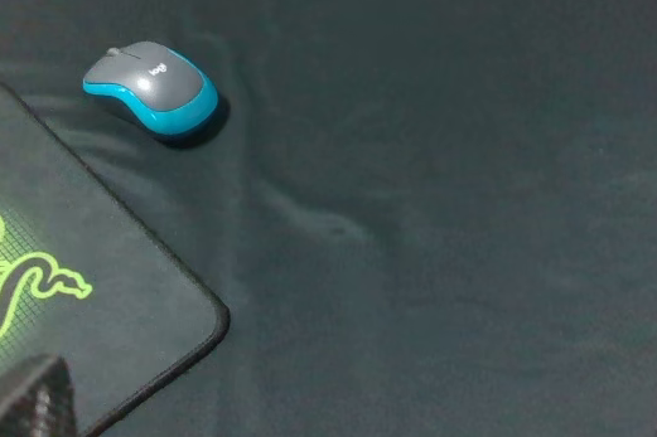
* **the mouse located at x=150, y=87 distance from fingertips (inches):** 14.9
